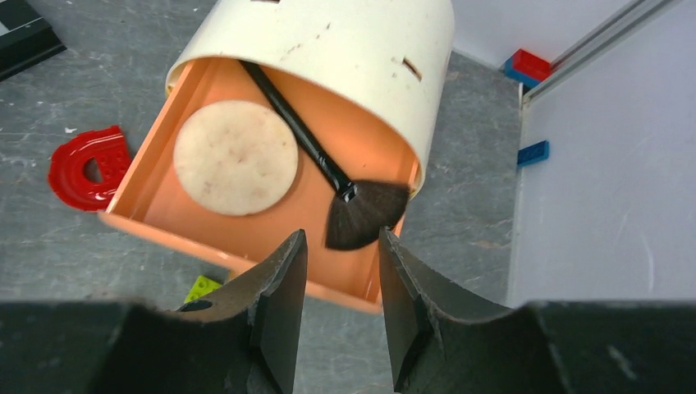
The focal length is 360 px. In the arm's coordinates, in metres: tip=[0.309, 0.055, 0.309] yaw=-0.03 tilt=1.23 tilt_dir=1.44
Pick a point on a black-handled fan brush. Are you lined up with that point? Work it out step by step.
Black-handled fan brush: pixel (368, 204)
Spot straight below the gripper: (277, 289)
Gap right in the picture ≈ 0.049 m
Gap up in the picture ≈ 0.050 m
Picture right, in the arm's axes = (cos(yaw), sin(yaw)) = (cos(-0.03), sin(-0.03)) = (1.000, -0.030)
Picture up, in the arm's axes = (-sin(yaw), cos(yaw)) = (0.030, 1.000)
Move = gap right · picture right + gap up · picture up = 0.049 · (1.000, -0.030) + 0.050 · (0.030, 1.000) = (0.051, 0.049) m
New position = tip + move = (0.309, 0.055) + (0.051, 0.049) = (0.360, 0.104) m
Distance to move = √(0.051² + 0.049²) = 0.071 m
Lined up (within 0.02 m)? 0.071 ≥ 0.02, so no
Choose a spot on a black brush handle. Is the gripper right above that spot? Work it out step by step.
Black brush handle: pixel (331, 171)
Spot straight below the gripper: (277, 289)
Gap right in the picture ≈ 0.020 m
Gap up in the picture ≈ 0.076 m
Picture right, in the arm's axes = (cos(yaw), sin(yaw)) = (cos(-0.03), sin(-0.03)) = (1.000, -0.030)
Picture up, in the arm's axes = (-sin(yaw), cos(yaw)) = (0.030, 1.000)
Move = gap right · picture right + gap up · picture up = 0.020 · (1.000, -0.030) + 0.076 · (0.030, 1.000) = (0.022, 0.075) m
New position = tip + move = (0.309, 0.055) + (0.022, 0.075) = (0.331, 0.130) m
Distance to move = √(0.022² + 0.075²) = 0.078 m
Lined up (within 0.02 m)? 0.078 ≥ 0.02, so no
